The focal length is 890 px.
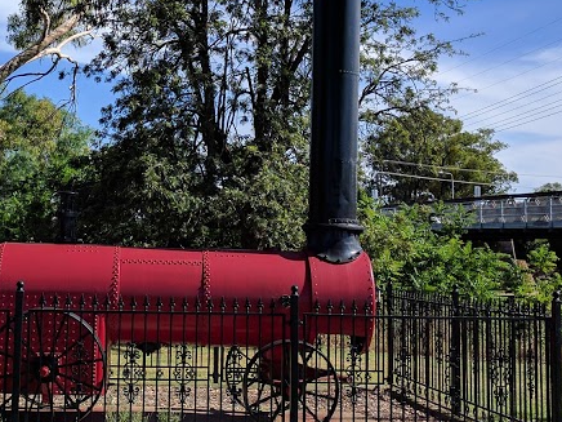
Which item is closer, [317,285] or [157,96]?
[317,285]

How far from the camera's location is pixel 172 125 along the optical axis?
19.2 meters

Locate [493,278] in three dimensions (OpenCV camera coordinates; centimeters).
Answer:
(401, 126, 1785)

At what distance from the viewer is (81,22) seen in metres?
22.3

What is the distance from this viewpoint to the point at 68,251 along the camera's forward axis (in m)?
8.96

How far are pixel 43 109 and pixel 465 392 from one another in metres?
36.1

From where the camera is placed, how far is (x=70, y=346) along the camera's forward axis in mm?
8452

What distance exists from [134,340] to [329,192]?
2.85 metres

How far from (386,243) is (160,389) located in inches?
314

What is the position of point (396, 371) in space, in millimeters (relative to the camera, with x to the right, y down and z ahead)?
(1576, 2221, 12925)

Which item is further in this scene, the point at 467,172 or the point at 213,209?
the point at 467,172

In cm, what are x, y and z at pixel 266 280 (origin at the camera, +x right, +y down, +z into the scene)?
(-17, 72, 936)

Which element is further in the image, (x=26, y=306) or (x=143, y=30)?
(x=143, y=30)

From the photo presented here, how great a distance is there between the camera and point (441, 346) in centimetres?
1116

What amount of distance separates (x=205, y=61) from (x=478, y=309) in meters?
11.9

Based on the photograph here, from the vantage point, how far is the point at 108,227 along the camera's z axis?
1902cm

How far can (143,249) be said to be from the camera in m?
9.38

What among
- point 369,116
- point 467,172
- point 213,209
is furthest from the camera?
point 467,172

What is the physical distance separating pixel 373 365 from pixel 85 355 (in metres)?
7.01

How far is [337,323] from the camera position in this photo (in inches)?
361

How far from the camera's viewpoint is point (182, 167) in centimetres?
1863

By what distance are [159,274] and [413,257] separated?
978cm

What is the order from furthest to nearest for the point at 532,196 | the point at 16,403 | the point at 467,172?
the point at 467,172
the point at 532,196
the point at 16,403
